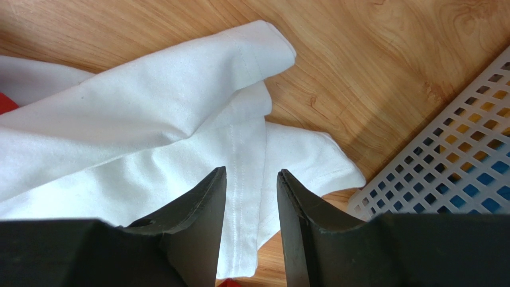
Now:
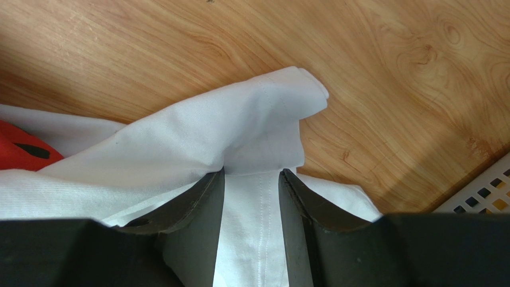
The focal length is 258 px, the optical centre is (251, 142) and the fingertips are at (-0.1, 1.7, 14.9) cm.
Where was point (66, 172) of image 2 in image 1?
[23, 123]
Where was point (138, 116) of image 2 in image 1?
[102, 61]
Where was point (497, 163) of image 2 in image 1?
[449, 106]
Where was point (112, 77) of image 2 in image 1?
[67, 15]
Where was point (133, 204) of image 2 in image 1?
[99, 161]
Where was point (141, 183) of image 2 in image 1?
[108, 139]
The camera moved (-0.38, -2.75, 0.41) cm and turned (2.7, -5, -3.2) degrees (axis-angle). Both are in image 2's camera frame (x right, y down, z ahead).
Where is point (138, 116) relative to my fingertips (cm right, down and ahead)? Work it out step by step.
Match in image 1: (102, 61)
Lens distortion: small
Corrected for the turn = (102, 61) rotated by (-2.7, 5, 3.2) degrees = (136, 70)
Parallax in y = 70 - 116 = -46 px
Pixels from centre = 70 - 142 = -72 px
Depth = (focal length * move down - pixels from centre * move ahead) / parallax = (258 * (-2.75) - (-72) * 0.41) / (-46) = (-709.5 - (-29.52)) / (-46) = -679.98 / (-46) = 14.8 cm
Right of the camera = (x - centre x) * depth / focal length = (138 - 251) * 14.8 / 258 = -6.5 cm
Down from the camera = (y - centre y) * depth / focal length = (116 - 142) * 14.8 / 258 = -1.5 cm
From the fingertips = (right, down, depth) - fingertips = (-6.5, -1.5, 14.8) - (-0.1, 1.7, 14.9) = (-6.4, -3.2, -0.1) cm
Between the fingers? no
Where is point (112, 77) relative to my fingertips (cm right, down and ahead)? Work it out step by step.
Match in image 1: (67, 15)
Lens distortion: small
Corrected for the turn = (67, 15) rotated by (-2.7, 5, 3.2) degrees = (109, 27)
Parallax in y = 27 - 77 = -50 px
Pixels from centre = 27 - 142 = -115 px
Depth = (focal length * move down - pixels from centre * move ahead) / parallax = (258 * (-2.75) - (-115) * 0.41) / (-50) = (-709.5 - (-47.15)) / (-50) = -662.35 / (-50) = 13.2 cm
Right of the camera = (x - centre x) * depth / focal length = (112 - 251) * 13.2 / 258 = -7.1 cm
Down from the camera = (y - centre y) * depth / focal length = (77 - 142) * 13.2 / 258 = -3.3 cm
From the fingertips = (right, down, depth) - fingertips = (-7.1, -3.3, 13.2) - (-0.1, 1.7, 14.9) = (-7.0, -5.0, -1.7) cm
Between the fingers? no
